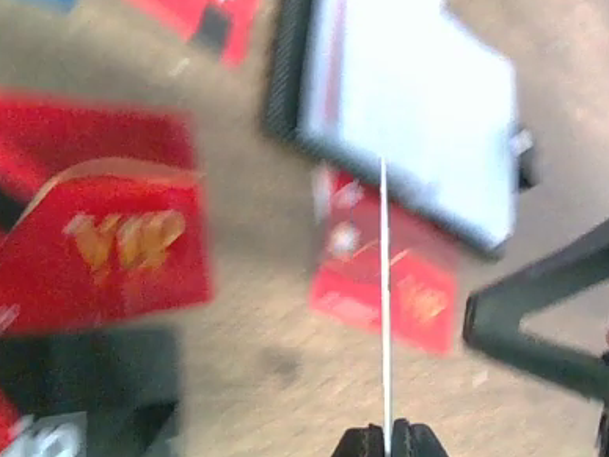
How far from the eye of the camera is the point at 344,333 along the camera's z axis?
21.1 centimetres

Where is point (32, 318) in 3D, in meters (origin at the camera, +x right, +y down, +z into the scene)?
(-0.058, 0.019, 0.140)

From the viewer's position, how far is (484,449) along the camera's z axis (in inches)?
10.38

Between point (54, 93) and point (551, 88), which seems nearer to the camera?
point (54, 93)

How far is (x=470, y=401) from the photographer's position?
261mm

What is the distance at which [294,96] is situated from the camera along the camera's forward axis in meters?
0.206

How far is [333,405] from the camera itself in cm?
20.2

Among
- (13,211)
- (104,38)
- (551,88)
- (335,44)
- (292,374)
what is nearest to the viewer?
(13,211)

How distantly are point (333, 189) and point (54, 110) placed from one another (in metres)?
0.096

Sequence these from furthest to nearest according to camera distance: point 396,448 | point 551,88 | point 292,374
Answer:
point 551,88 → point 292,374 → point 396,448

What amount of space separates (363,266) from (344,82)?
2.56 inches

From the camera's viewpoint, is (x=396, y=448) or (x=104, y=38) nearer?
(x=396, y=448)

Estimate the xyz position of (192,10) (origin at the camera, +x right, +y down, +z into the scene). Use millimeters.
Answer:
(-32, -64, 186)

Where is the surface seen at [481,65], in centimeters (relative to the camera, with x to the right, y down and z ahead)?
(8.5, -7.9, 28.9)

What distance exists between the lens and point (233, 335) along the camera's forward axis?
17.8 centimetres

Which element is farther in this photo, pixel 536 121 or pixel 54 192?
pixel 536 121

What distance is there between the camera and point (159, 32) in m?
0.176

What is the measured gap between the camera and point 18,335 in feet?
0.451

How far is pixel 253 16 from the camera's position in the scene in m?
0.204

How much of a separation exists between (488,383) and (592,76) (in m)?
0.305

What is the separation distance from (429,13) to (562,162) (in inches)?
6.86

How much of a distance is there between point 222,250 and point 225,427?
4.9 centimetres

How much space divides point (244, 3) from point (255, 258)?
0.269 feet
